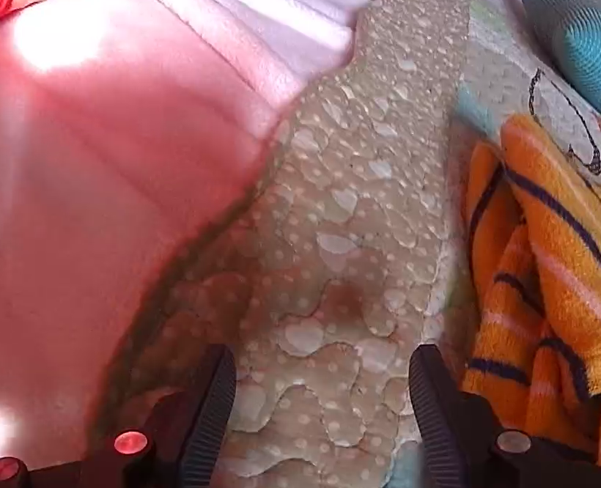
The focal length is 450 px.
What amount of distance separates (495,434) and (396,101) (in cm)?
23.0

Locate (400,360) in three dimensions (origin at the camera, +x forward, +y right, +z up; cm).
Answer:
(16.3, 3.7, -4.4)

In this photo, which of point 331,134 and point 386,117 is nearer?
point 331,134

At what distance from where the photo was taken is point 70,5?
21.3cm

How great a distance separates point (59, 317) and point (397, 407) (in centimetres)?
11.9

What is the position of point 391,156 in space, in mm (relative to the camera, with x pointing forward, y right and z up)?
(225, 46, 45)

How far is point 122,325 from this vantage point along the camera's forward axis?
5.23 inches

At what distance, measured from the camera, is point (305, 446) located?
13.2 centimetres

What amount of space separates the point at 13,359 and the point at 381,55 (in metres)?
0.281

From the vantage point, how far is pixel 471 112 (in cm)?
30.9

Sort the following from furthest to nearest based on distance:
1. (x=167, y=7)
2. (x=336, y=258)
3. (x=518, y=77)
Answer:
(x=518, y=77)
(x=167, y=7)
(x=336, y=258)

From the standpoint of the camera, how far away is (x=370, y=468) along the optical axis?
0.444ft

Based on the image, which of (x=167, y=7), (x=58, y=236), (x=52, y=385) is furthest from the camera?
(x=167, y=7)

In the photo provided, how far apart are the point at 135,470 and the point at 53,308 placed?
80 mm

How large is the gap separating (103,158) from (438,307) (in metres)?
0.153

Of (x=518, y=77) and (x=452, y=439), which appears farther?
(x=518, y=77)

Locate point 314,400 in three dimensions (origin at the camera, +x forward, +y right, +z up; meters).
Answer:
(0.141, 0.004, -0.051)

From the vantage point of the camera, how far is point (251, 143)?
0.202 meters

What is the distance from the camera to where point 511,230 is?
206mm

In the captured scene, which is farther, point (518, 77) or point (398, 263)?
point (518, 77)

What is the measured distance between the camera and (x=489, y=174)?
0.776 feet

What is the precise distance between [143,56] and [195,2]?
2.41 inches

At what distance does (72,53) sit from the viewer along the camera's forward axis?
0.193 meters
